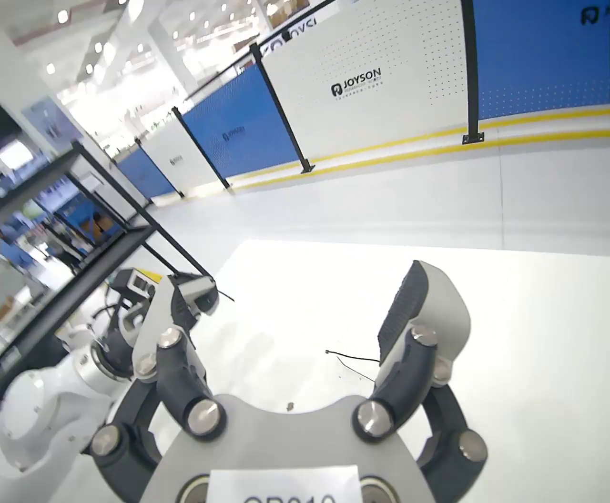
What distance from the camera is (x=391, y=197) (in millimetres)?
1404

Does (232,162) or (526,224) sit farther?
(232,162)

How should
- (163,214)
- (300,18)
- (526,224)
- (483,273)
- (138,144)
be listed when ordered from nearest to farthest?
(483,273) < (526,224) < (300,18) < (138,144) < (163,214)

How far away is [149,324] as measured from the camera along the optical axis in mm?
88

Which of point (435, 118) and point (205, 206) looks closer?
point (435, 118)

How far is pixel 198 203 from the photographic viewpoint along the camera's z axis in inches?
114.28

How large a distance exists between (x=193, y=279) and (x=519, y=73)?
171.2 centimetres

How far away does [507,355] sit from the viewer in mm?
265

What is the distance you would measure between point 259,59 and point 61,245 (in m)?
3.658

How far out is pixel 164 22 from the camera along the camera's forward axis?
9.697 feet

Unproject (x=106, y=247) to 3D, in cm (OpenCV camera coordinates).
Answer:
(-84.1, 0.9, 98.8)

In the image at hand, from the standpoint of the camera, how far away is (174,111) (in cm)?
207.4

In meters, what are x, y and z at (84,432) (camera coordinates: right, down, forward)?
(-0.243, 0.212, 0.237)

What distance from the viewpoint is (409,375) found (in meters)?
0.067

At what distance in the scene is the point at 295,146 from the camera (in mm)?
1821

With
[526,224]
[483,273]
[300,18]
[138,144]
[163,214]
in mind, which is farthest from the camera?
[163,214]

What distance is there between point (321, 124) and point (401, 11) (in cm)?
73.7

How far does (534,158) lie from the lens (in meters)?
1.110

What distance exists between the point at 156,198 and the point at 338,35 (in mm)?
3416

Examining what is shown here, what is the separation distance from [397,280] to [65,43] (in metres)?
4.506

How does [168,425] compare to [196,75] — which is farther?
[196,75]

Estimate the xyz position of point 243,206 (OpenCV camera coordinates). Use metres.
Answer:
(-0.521, -0.376, 2.203)

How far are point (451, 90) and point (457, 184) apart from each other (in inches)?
20.27
